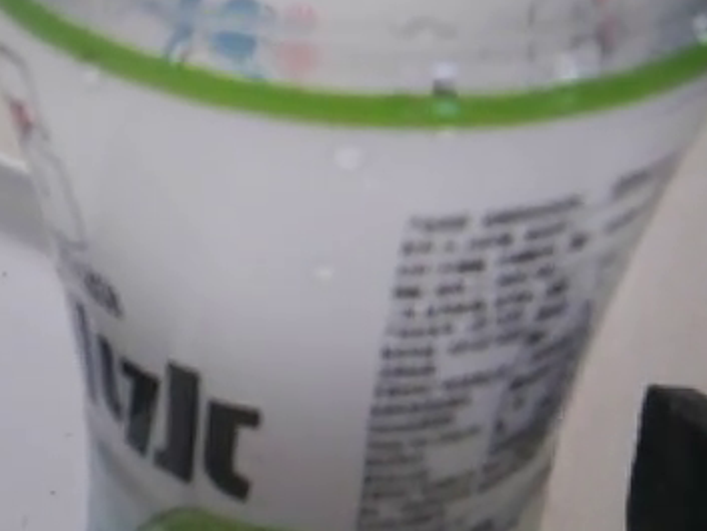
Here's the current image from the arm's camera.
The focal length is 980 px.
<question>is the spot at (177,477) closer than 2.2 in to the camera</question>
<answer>No.</answer>
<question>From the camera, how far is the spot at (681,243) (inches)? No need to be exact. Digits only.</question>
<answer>11</answer>
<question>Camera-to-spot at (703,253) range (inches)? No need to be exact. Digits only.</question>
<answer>11</answer>
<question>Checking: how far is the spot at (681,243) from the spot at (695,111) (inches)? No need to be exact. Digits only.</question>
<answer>2</answer>
